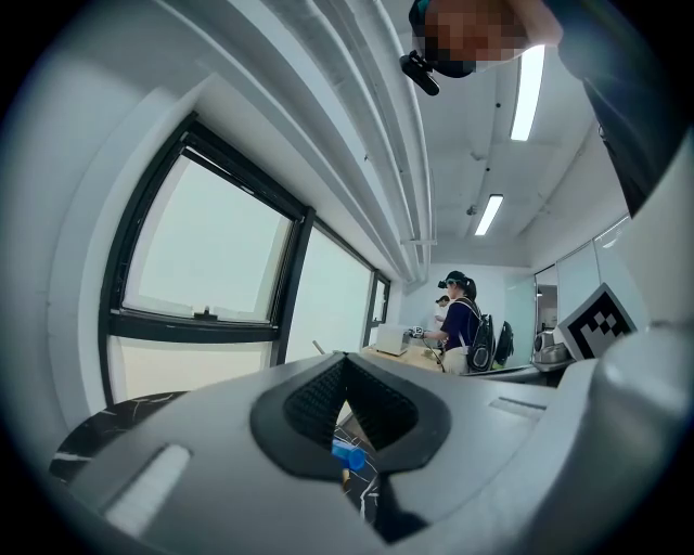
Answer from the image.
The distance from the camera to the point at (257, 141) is 59 cm.
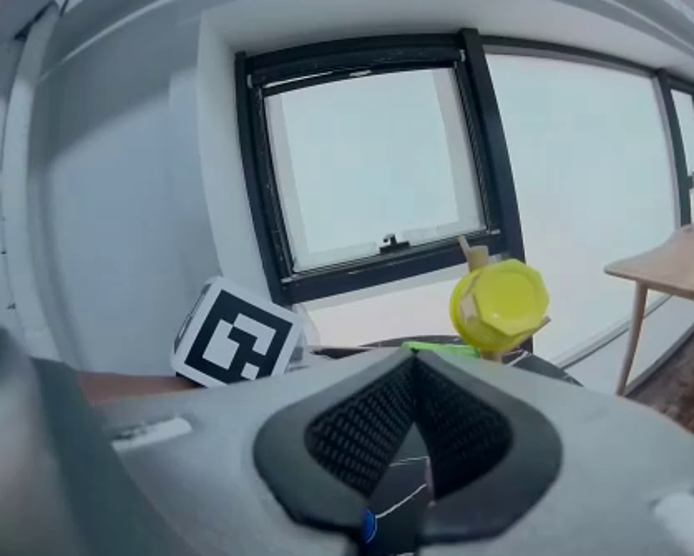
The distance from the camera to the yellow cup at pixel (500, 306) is 13 cm.
